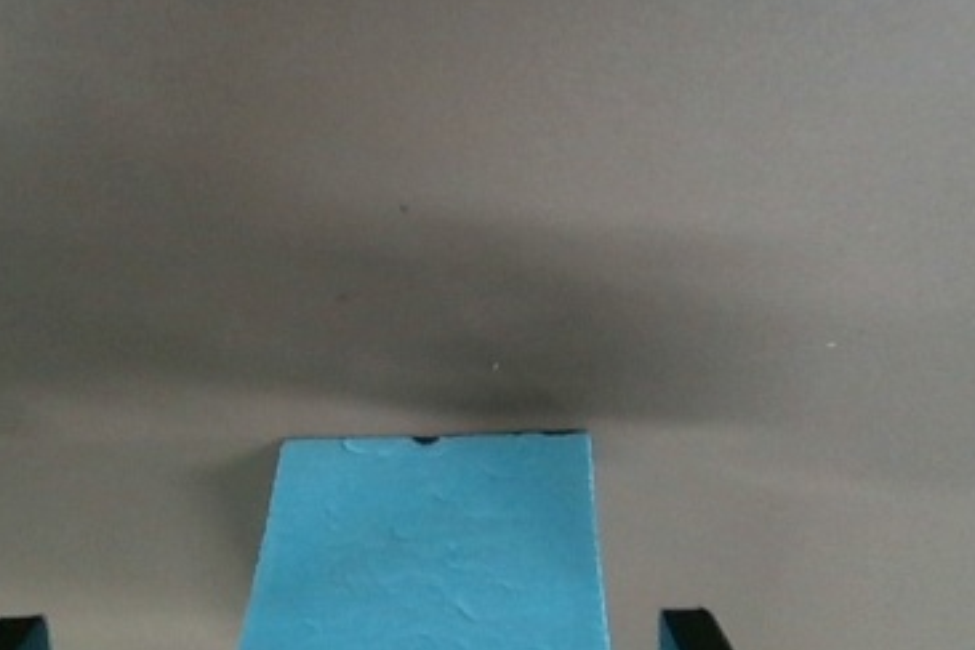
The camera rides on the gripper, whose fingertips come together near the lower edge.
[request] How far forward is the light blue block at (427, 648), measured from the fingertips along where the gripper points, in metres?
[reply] 0.005
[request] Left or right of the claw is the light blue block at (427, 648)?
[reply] right
